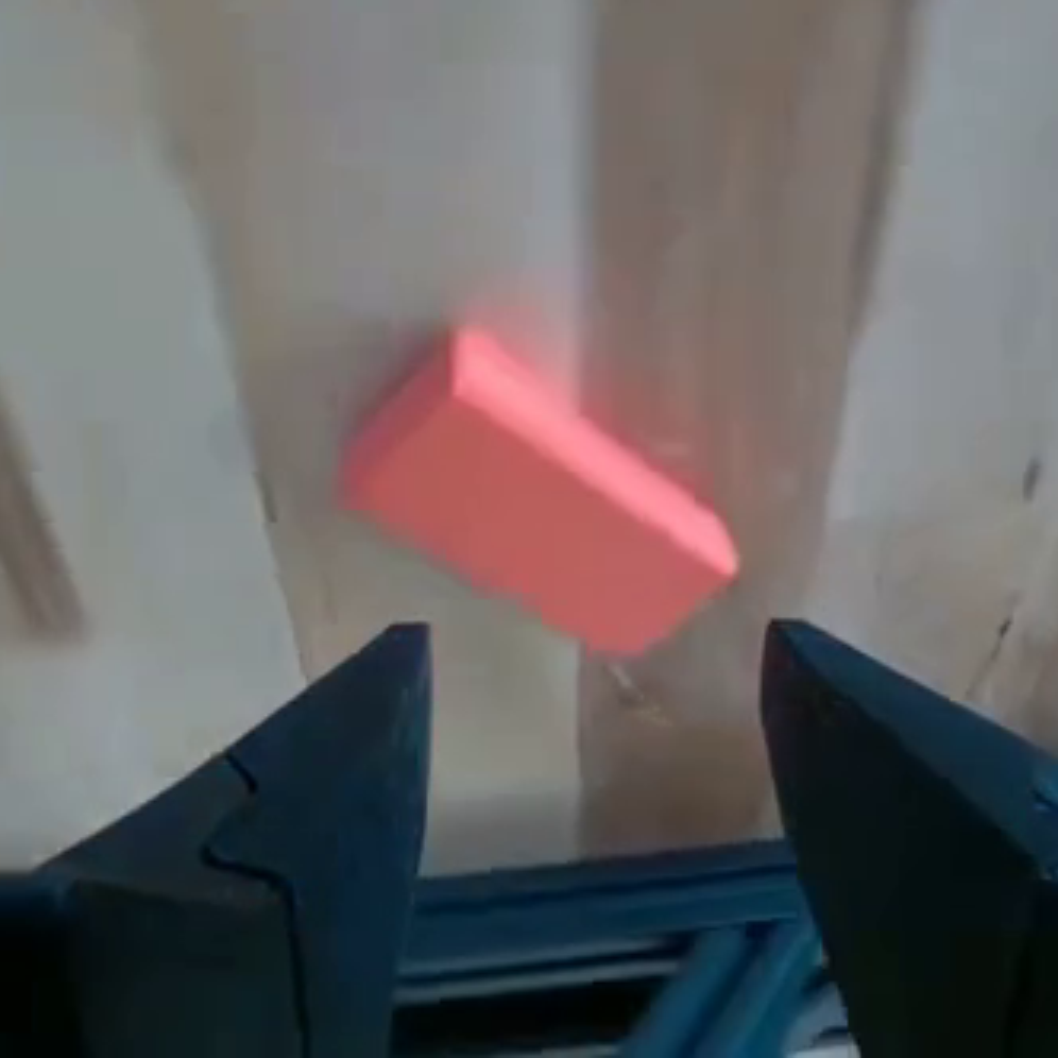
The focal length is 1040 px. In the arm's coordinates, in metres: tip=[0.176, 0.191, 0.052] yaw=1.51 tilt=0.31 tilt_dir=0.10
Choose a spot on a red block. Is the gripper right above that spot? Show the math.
Red block: at (485, 473)
Spot straight below the gripper: (559, 358)
Error right in the image ≈ -0.012 m
Error up in the image ≈ -0.013 m
Image right, in the arm's axes = (cos(yaw), sin(yaw)) = (cos(1.51), sin(1.51)) = (0.061, 0.998)
Image up, in the arm's axes = (-sin(yaw), cos(yaw)) = (-0.998, 0.061)
Move = error right × image right + error up × image up = -0.012 × (0.061, 0.998) + (-0.013) × (-0.998, 0.061) = (0.012, -0.013) m
Target = tip + move = (0.176, 0.191) + (0.012, -0.013) = (0.188, 0.178) m
Distance to move = √(0.012² + (-0.013)²) = 0.018 m
Lined up (within 0.02 m)? 0.018 < 0.02, so yes
